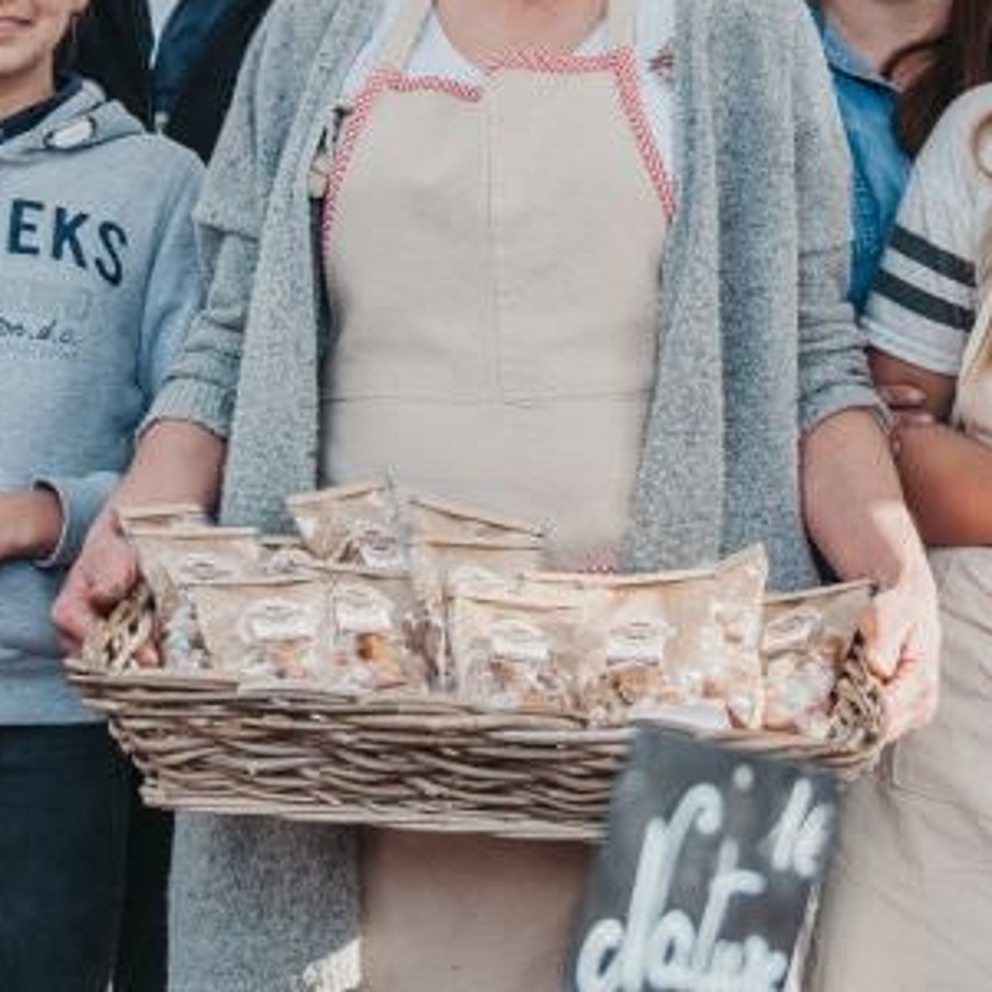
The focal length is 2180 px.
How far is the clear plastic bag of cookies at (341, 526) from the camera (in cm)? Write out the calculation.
Opposite edges: (293, 525), (404, 525)
Real size ≈ 8.0 cm
Size in pixels = 404 - 293 = 111 px
Distance = focal length * real size / size in pixels = 2180 * 8.0 / 111 = 157.1 cm
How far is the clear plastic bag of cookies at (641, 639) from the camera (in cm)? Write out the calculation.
Opposite edges: (547, 590), (766, 590)
Real size ≈ 14.3 cm
Size in pixels = 766 - 547 = 219 px
Distance = focal length * real size / size in pixels = 2180 * 14.3 / 219 = 142.3 cm
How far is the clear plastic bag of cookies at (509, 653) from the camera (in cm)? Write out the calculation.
Opposite edges: (517, 577), (517, 712)
Real size ≈ 8.7 cm
Size in pixels = 712 - 577 = 135 px
Distance = focal length * real size / size in pixels = 2180 * 8.7 / 135 = 140.5 cm
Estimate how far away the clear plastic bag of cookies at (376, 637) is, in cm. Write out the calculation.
Opposite edges: (369, 571), (369, 692)
Real size ≈ 8.0 cm
Size in pixels = 692 - 571 = 121 px
Distance = focal length * real size / size in pixels = 2180 * 8.0 / 121 = 144.1 cm
